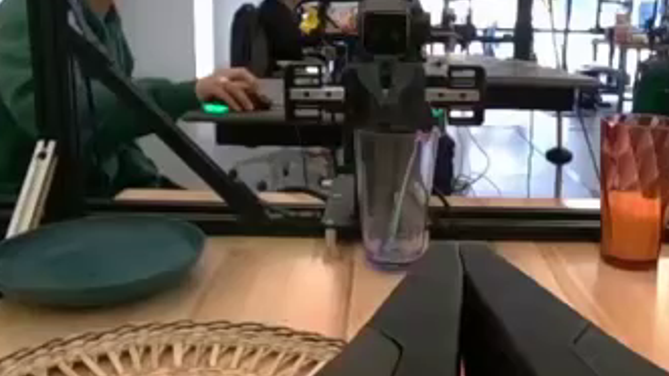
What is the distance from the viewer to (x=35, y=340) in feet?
1.795

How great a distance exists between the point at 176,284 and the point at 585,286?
40.0 cm

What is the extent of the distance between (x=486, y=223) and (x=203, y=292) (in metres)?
0.341

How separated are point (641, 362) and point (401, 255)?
1.928ft

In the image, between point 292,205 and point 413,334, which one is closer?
point 413,334

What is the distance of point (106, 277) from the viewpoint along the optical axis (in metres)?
0.647

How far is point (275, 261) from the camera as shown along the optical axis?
70.2 centimetres

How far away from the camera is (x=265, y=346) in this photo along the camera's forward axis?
0.504 metres

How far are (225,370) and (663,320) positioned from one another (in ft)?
1.249

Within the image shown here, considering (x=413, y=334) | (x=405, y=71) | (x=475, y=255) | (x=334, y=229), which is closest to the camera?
(x=413, y=334)

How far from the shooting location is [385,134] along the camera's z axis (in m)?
0.606

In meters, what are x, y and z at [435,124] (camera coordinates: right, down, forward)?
(0.097, -0.061, 0.613)

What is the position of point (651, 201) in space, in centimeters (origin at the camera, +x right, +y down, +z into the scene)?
(33.7, 1.4, 66.3)

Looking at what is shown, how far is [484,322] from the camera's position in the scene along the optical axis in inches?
3.33

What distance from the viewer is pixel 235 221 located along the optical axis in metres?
0.779

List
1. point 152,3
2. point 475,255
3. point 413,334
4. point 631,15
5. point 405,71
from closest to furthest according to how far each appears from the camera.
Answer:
point 413,334
point 475,255
point 405,71
point 631,15
point 152,3

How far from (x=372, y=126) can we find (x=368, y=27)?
90 mm

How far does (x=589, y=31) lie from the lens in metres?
4.965

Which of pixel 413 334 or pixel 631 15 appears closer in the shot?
pixel 413 334

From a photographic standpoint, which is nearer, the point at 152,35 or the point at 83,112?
the point at 83,112

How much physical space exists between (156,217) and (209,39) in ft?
17.067

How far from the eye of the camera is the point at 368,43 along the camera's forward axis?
0.595 metres

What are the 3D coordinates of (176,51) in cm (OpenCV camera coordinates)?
(-130.5, -115.4, 561.0)
